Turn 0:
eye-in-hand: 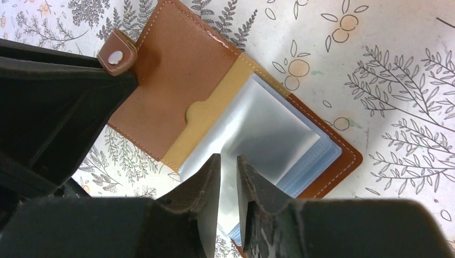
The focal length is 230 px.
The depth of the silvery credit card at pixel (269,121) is 0.145 m.
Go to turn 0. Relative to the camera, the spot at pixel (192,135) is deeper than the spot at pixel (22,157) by 0.067 m.
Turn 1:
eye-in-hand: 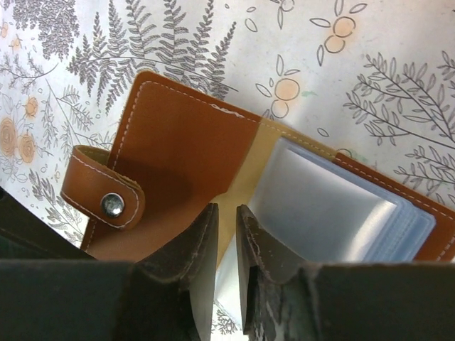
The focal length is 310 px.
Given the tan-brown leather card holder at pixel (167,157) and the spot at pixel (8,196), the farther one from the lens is the tan-brown leather card holder at pixel (167,157).
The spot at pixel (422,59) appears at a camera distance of 0.122 m.
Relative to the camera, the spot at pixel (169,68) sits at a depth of 0.192 m.
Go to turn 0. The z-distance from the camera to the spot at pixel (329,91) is 0.139 m.
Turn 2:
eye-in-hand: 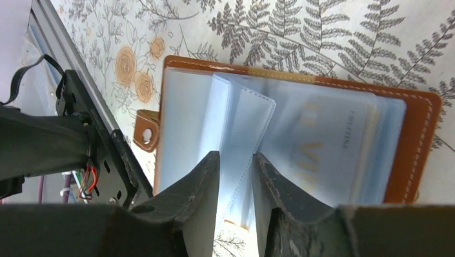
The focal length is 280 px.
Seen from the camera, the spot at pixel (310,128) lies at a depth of 0.140 m.
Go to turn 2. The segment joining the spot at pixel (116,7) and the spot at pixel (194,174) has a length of 0.247 m.
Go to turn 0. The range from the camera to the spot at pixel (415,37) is 0.121 m.
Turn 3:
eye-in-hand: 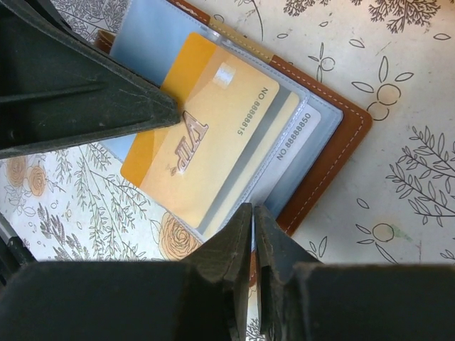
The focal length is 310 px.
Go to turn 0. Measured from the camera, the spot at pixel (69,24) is 0.234 m away.
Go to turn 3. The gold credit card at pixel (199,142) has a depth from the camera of 0.154 m.
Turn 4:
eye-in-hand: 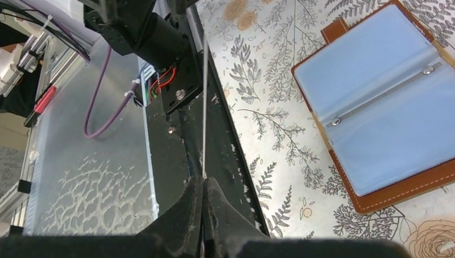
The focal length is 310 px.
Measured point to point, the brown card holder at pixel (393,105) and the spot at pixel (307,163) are 0.078 m apart.
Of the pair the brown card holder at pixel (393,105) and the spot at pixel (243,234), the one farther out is the brown card holder at pixel (393,105).
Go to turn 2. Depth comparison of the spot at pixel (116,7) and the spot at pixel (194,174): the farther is the spot at pixel (116,7).
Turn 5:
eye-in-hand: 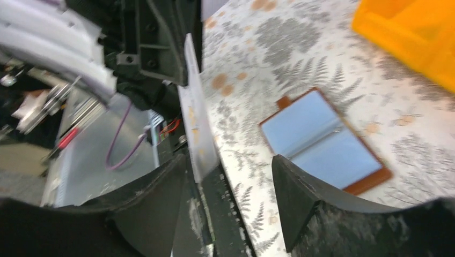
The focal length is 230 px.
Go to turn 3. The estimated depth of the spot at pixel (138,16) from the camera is 0.175 m.
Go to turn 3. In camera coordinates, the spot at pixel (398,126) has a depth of 0.122 m.
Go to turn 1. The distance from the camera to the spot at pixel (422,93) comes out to 0.123 m.
